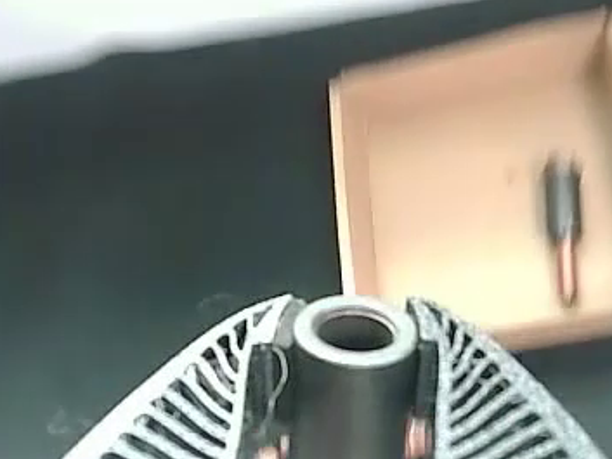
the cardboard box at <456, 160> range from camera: 42 cm
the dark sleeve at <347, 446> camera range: 12 cm
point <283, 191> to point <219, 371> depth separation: 34 cm
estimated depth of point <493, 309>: 38 cm
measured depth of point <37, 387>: 47 cm
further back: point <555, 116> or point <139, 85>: point <139, 85>
